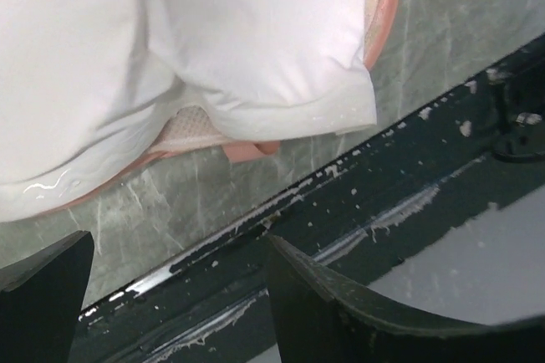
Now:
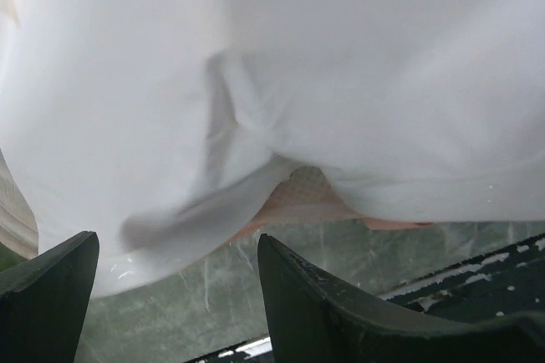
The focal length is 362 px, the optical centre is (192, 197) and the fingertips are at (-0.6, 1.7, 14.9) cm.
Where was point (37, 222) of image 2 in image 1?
out of view
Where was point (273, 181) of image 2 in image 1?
[166, 115]
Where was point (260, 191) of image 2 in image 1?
[156, 121]
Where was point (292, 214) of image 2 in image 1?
[175, 148]
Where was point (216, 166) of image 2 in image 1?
[133, 84]
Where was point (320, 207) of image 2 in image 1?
[198, 140]
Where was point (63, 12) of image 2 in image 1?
out of view
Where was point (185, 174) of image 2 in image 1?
[108, 90]
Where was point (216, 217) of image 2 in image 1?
[123, 140]
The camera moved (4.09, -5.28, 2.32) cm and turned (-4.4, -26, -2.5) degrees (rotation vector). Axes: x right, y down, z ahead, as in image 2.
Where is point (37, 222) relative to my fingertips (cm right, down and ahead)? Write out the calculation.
In image 1: out of view, so can't triangulate
Depth ~ 19.4 cm
Right of the camera = (x - centre x) * depth / focal length = (37 - 192) * 19.4 / 362 = -8.3 cm
Down from the camera = (y - centre y) * depth / focal length = (222 - 197) * 19.4 / 362 = 1.3 cm
Offset = (right, down, depth) - fingertips = (-8.3, 1.3, 19.4) - (-0.6, 1.7, 14.9) = (-7.7, -0.4, 4.5) cm
Is that point where the fingertips would close? no
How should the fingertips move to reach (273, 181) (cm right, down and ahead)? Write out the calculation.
In image 1: (166, 115)
Lens distortion: small
Without the rotation = (166, 115) rotated by (4.4, 26, 2.5) degrees = (344, 80)
Disparity in y = 80 - 181 = -101 px
Pixels from centre = 80 - 197 = -117 px
Depth = (focal length * move down - pixels from centre * move ahead) / disparity = (362 * (-5.28) - (-117) * 2.32) / (-101) = (-1911.36 - (-271.44)) / (-101) = -1639.92 / (-101) = 16.2 cm
Right of the camera = (x - centre x) * depth / focal length = (273 - 192) * 16.2 / 362 = 3.6 cm
Down from the camera = (y - centre y) * depth / focal length = (181 - 197) * 16.2 / 362 = -0.7 cm
Offset = (right, down, depth) - fingertips = (3.6, -0.7, 16.2) - (-0.6, 1.7, 14.9) = (4.2, -2.4, 1.3) cm
Is that point where the fingertips would close? no
